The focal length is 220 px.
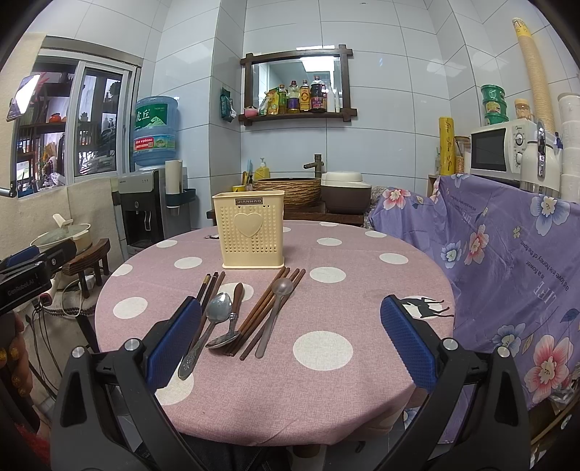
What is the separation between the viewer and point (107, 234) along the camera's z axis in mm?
918

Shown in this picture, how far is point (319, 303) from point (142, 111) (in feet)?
3.969

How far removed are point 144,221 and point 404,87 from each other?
5.851ft

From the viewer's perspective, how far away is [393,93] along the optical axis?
1.127 m

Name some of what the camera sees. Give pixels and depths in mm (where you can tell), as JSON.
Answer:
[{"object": "microwave", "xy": [502, 149]}, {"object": "cream perforated utensil holder", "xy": [251, 232], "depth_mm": 436}, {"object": "basket sink", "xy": [290, 188], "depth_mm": 1036}, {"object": "round pink polka-dot table", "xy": [326, 362], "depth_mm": 216}, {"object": "purple floral cloth", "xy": [508, 254]}, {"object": "clear spoon", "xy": [279, 297]}]

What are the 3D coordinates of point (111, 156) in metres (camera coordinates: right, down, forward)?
(-1.053, -0.455, 0.933)

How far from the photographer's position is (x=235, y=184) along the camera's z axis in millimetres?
1426

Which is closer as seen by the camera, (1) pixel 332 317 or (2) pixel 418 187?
(1) pixel 332 317

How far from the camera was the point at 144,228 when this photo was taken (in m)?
1.020

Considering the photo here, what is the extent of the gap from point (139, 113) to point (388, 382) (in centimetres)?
136.3

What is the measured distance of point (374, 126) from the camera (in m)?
1.229

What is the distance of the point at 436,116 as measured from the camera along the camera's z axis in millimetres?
1097

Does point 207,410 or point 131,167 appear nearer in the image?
point 207,410

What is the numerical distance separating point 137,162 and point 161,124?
0.784 ft

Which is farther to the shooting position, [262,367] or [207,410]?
[262,367]

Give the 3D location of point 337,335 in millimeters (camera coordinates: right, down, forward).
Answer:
(60, 130, 261)

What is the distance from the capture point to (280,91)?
3.967 ft

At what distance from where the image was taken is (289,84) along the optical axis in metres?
1.260
